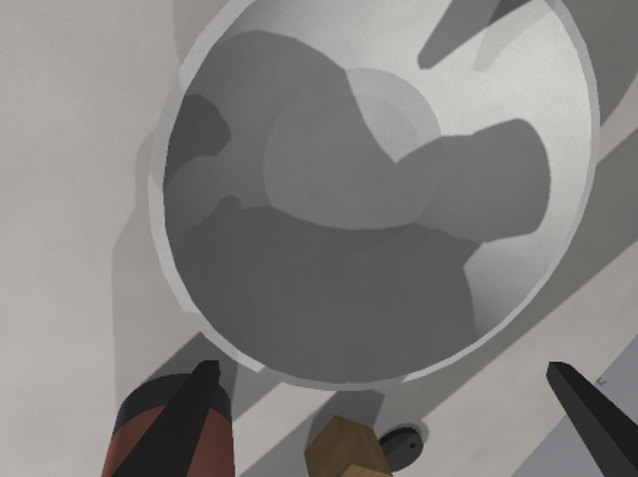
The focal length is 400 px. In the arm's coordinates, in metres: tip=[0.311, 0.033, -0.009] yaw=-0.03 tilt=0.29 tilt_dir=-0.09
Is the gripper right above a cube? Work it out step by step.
Cube: pixel (346, 466)
Where the gripper would land: (313, 239)
Gap right in the picture ~ 0.008 m
Gap up in the picture ~ -0.097 m
Picture right, in the arm's axes = (cos(yaw), sin(yaw)) = (cos(-0.03), sin(-0.03)) = (1.000, -0.030)
Picture up, in the arm's axes = (-sin(yaw), cos(yaw)) = (0.030, 1.000)
Move = gap right * picture right + gap up * picture up = 0.008 * (1.000, -0.030) + (-0.097) * (0.030, 1.000) = (0.005, -0.097) m
Target = tip + move = (0.311, 0.033) + (0.005, -0.097) = (0.316, -0.064) m
Distance to move = sqrt(0.005**2 + (-0.097)**2) = 0.097 m
Lined up (within 0.02 m)? 0.097 >= 0.02, so no
